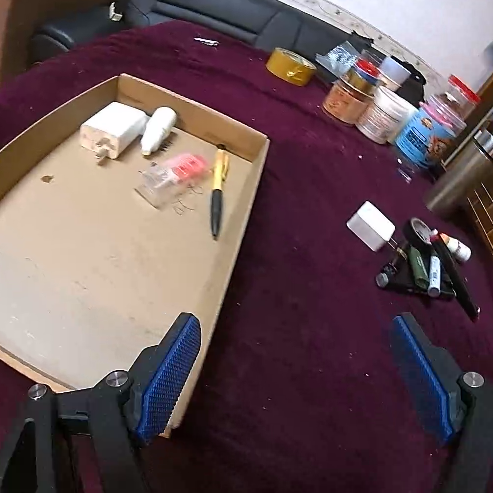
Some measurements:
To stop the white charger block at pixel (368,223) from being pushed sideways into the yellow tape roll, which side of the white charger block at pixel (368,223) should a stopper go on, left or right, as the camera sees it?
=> left
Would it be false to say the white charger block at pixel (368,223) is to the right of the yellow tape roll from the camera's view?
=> no
